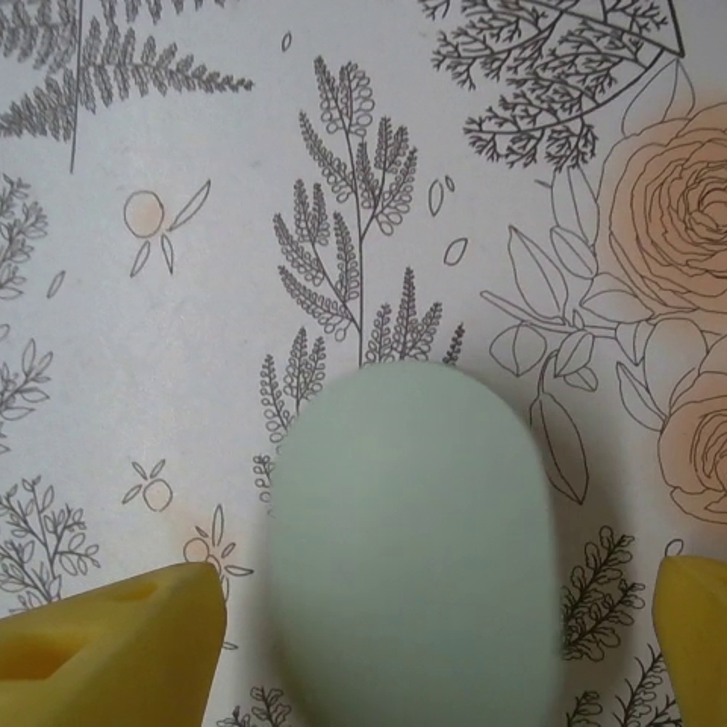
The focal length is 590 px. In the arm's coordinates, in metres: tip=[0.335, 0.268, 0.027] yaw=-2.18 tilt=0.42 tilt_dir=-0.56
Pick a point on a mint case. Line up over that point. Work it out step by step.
Mint case: pixel (414, 530)
Where the gripper would land: (439, 582)
Error right in the image ~ -0.004 m
Error up in the image ~ 0.008 m
Image right, in the arm's axes = (cos(yaw), sin(yaw)) = (cos(-2.18), sin(-2.18)) = (-0.572, -0.820)
Image up, in the arm's axes = (-sin(yaw), cos(yaw)) = (0.820, -0.572)
Move = error right * image right + error up * image up = -0.004 * (-0.572, -0.820) + 0.008 * (0.820, -0.572) = (0.009, -0.001) m
New position = tip + move = (0.335, 0.268) + (0.009, -0.001) = (0.344, 0.267) m
Distance to move = sqrt(0.009**2 + (-0.001)**2) = 0.009 m
Lined up to begin with (within 0.02 m)? 0.009 < 0.02, so yes
